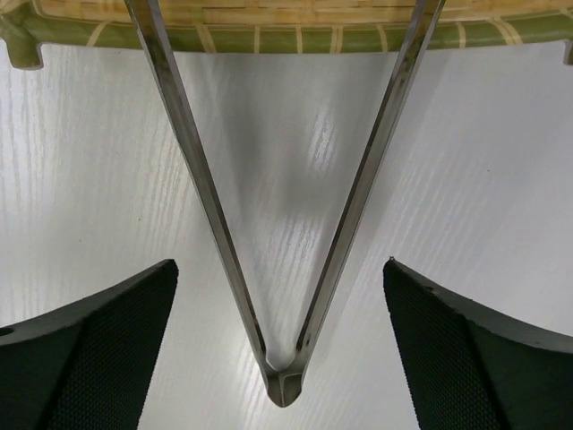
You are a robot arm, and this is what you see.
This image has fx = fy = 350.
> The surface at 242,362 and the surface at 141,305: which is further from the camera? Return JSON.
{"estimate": "surface at 242,362"}
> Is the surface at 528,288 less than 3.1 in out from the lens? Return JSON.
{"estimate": false}
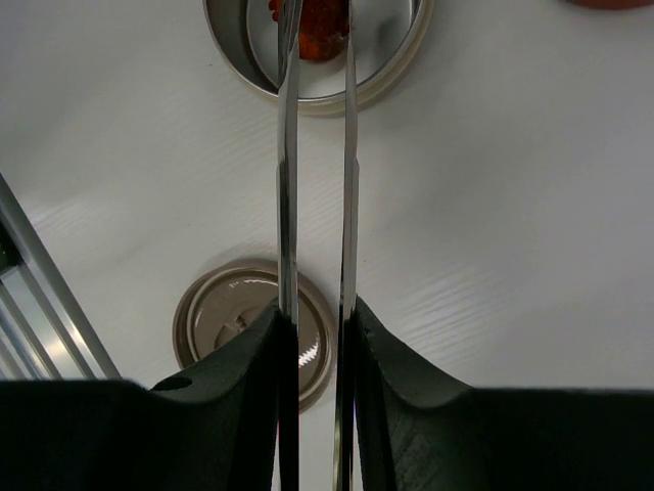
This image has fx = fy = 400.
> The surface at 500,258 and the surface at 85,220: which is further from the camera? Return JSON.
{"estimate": "surface at 85,220"}
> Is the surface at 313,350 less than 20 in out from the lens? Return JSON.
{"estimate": true}
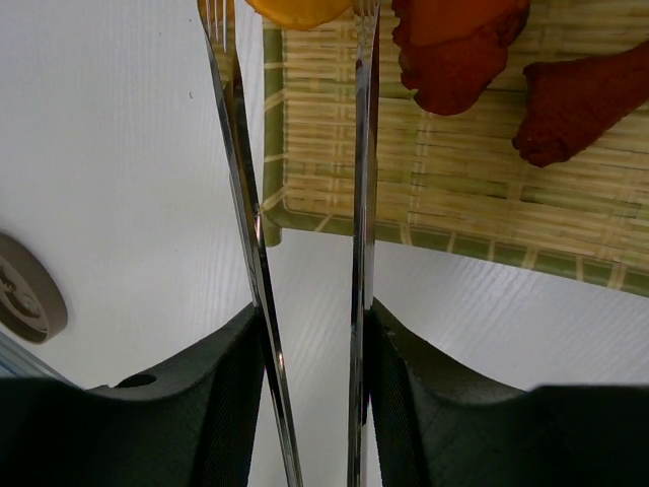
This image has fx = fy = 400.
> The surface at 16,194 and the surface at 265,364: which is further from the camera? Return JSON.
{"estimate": "surface at 16,194"}
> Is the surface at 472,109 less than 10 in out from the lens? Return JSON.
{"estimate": true}
